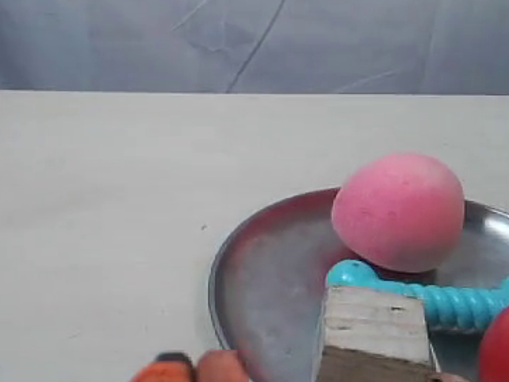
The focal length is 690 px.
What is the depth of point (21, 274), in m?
0.440
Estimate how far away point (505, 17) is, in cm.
81.1
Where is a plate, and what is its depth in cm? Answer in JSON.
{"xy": [269, 270], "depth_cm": 44.8}
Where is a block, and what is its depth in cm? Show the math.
Pixel: (371, 364)
Opposite edges: (318, 348), (432, 368)
Apparent span = √((432 − 318)² + (368 − 348)²) = 116 px
Actual span ≈ 5.2 cm
Depth = focal length × actual span ÷ apparent span = 690 × 5.2 ÷ 116 = 30.9 cm
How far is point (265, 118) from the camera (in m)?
0.653
